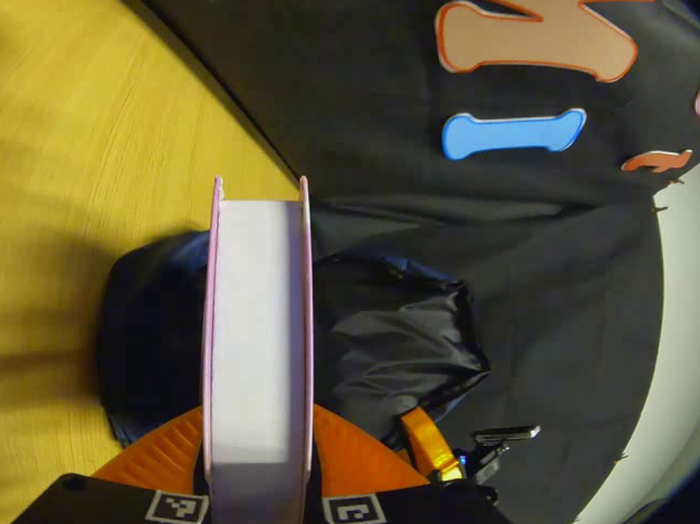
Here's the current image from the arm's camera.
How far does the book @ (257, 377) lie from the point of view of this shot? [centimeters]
9.0 centimeters
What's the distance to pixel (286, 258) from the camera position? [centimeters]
10.4 centimeters
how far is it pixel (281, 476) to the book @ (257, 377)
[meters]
0.035 meters
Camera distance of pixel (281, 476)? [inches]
3.2 inches
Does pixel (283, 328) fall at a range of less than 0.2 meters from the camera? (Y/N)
Y
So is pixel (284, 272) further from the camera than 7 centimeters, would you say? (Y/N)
Y
